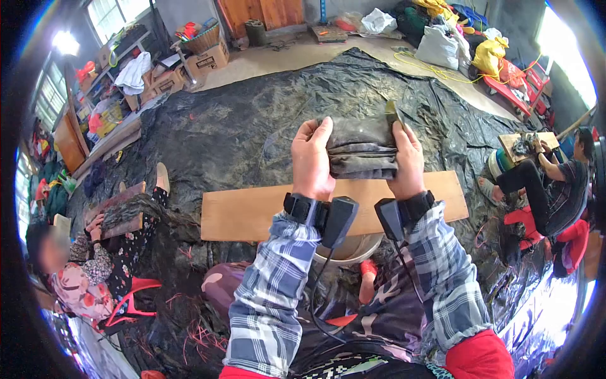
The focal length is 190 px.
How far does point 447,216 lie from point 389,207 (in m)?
0.406

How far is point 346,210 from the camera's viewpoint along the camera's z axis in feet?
0.785

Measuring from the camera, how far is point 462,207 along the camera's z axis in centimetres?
52.6

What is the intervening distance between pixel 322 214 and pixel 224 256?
0.834 m

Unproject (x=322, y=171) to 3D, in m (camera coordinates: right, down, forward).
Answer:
(0.013, -0.020, 0.257)

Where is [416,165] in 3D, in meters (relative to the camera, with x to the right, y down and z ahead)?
(0.156, -0.033, 0.262)

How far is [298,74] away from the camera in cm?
144.6

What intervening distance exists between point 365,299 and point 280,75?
172.6 centimetres

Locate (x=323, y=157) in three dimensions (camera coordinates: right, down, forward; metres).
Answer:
(0.015, -0.040, 0.259)

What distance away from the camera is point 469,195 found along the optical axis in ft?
3.040

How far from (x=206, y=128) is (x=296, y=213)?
1382mm

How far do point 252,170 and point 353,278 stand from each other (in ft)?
2.579

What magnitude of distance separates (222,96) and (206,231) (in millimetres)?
1344

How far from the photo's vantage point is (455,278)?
226 mm

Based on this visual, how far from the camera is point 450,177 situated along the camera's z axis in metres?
0.559

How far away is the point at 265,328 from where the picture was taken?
211 mm

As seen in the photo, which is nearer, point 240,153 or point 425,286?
point 425,286

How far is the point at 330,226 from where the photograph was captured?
0.249 m

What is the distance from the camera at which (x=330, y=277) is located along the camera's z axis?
82.4cm
